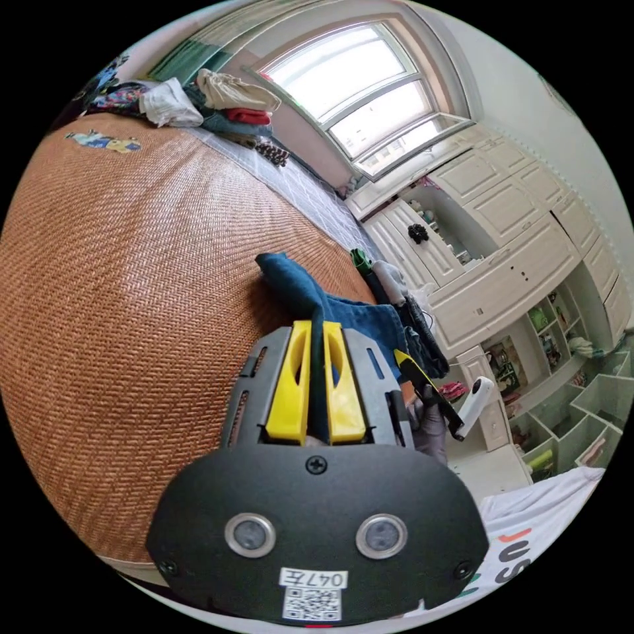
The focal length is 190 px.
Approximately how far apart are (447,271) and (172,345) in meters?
2.920

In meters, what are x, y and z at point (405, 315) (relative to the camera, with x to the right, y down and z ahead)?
(0.666, -0.044, 1.335)

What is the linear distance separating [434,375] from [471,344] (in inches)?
50.37

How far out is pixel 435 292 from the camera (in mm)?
2279

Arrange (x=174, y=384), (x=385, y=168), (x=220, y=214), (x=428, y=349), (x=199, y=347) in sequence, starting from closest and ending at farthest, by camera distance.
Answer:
(x=174, y=384) < (x=199, y=347) < (x=220, y=214) < (x=428, y=349) < (x=385, y=168)

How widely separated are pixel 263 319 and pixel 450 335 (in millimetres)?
2557

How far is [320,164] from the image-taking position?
2.818 m

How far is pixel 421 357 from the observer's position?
1.290 metres

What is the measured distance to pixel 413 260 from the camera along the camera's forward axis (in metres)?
2.510

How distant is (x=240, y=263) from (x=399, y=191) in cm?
353.7

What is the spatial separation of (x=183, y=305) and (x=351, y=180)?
14.427 feet

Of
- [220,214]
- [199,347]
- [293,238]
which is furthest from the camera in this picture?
[293,238]

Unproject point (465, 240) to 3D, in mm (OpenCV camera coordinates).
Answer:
(2686, -1485, 2585)

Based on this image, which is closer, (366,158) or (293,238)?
(293,238)

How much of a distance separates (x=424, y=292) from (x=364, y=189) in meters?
2.453

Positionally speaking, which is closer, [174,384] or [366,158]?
[174,384]

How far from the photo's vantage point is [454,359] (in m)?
2.029

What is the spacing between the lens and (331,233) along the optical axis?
1.379m

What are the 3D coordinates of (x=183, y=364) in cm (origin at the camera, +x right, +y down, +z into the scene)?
(-16.5, 5.3, 18.8)

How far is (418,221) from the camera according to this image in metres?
2.508

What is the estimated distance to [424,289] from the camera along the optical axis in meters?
2.289

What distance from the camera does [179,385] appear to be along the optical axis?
0.172 metres

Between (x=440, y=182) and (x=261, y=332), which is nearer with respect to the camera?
(x=261, y=332)
